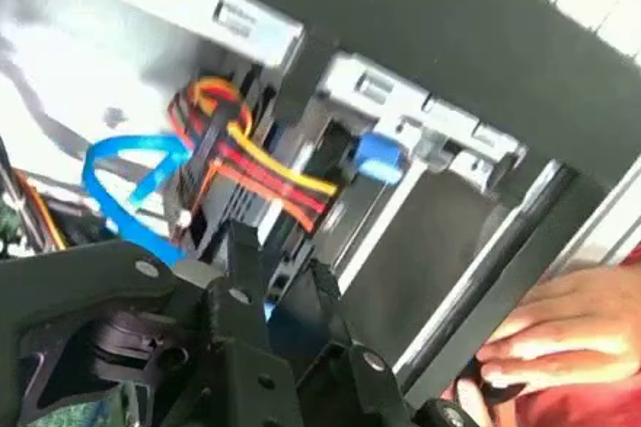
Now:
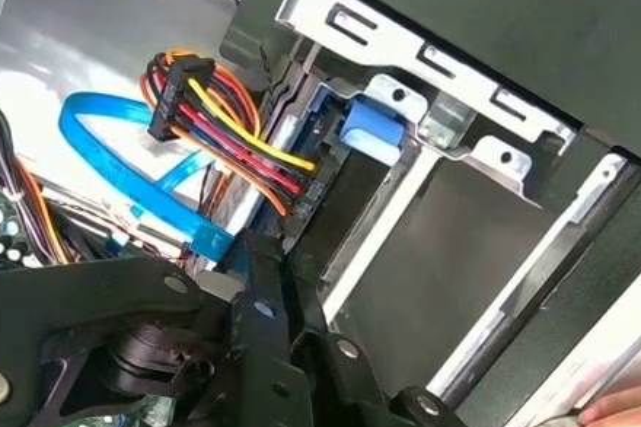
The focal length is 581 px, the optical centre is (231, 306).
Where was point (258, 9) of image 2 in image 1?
[302, 81]
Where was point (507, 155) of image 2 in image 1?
[475, 165]
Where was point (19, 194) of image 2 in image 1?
[22, 201]
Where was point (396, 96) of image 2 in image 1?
[398, 130]
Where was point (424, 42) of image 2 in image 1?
[426, 99]
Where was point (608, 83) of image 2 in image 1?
[553, 118]
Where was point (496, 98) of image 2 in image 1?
[475, 133]
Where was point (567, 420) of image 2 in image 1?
hidden
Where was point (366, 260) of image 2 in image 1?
[367, 250]
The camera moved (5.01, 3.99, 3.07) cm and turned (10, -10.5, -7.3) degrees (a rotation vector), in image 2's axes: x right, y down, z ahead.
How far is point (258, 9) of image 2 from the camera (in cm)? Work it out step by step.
In image 1: (302, 81)
Lens distortion: small
Corrected for the turn = (302, 81) rotated by (-10, 10.5, 7.3) degrees = (429, 202)
Parallax in y = 202 - 9 = 193 px
Pixels from centre = 202 - 306 = -104 px
Depth = (focal length * move down - pixels from centre * move ahead) / parallax = (581 * 3.99 - (-104) * 3.07) / 193 = (2318.19 - (-319.28)) / 193 = 2637.47 / 193 = 13.7 cm
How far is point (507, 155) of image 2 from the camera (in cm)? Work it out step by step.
In image 1: (475, 165)
Lens distortion: small
Corrected for the turn = (475, 165) rotated by (-10, 10.5, 7.3) degrees = (616, 302)
Parallax in y = 302 - 155 = 147 px
Pixels from centre = 302 - 306 = -4 px
Depth = (focal length * move down - pixels from centre * move ahead) / parallax = (581 * 3.99 - (-4) * 3.07) / 147 = (2318.19 - (-12.28)) / 147 = 2330.47 / 147 = 15.9 cm
